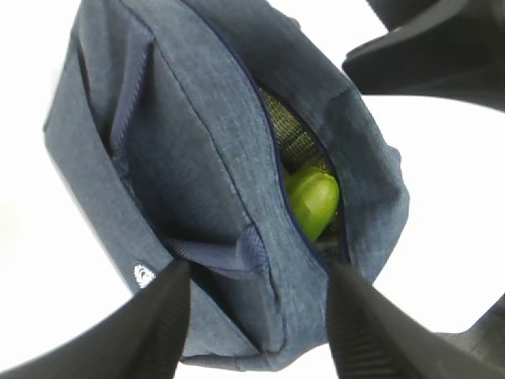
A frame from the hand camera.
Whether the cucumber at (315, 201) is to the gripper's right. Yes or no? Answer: Yes.
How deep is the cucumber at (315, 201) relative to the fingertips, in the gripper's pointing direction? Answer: 0.095 meters.
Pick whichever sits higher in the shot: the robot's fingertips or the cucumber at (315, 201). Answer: The cucumber at (315, 201).
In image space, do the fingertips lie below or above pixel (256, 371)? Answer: Above.
